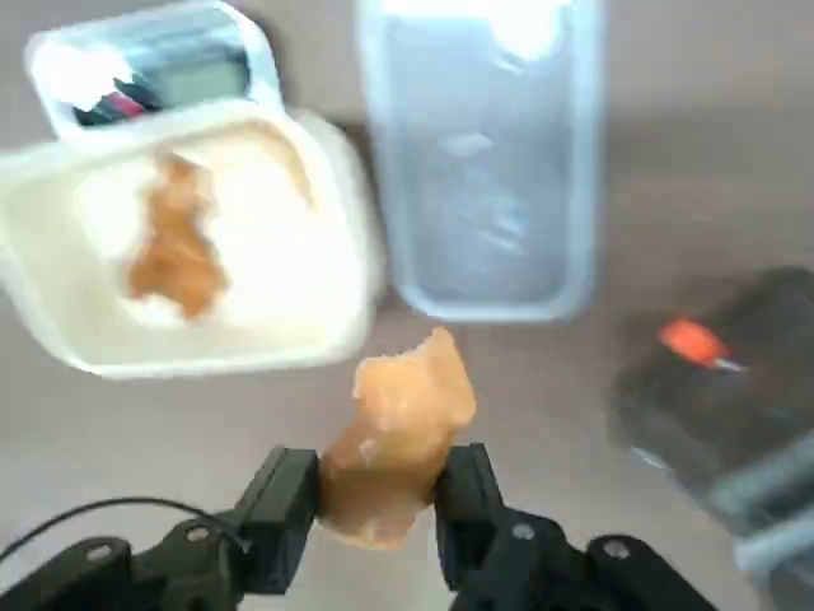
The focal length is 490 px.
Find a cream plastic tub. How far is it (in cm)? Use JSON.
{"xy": [307, 267], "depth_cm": 28.1}
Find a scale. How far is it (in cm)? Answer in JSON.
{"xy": [106, 73], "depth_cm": 28.0}
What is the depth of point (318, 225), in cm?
26.3
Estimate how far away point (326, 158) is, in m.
0.202
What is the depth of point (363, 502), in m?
0.125
